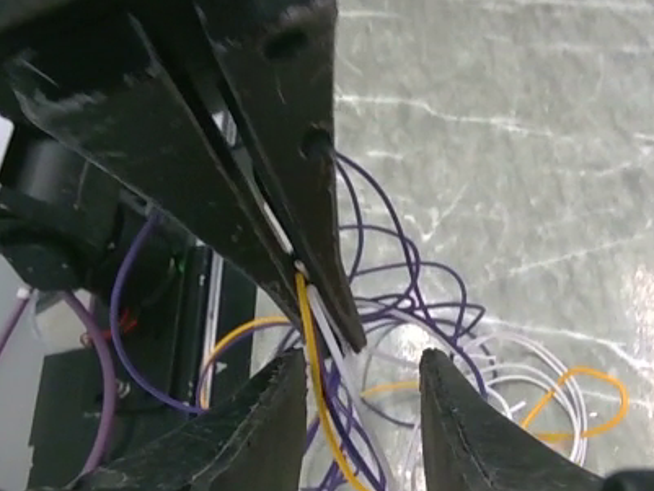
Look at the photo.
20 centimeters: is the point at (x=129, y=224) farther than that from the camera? Yep
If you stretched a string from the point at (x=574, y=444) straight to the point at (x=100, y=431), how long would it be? 28.6 centimeters
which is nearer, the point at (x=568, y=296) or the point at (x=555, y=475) The point at (x=555, y=475)
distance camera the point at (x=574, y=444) 31.3 centimeters
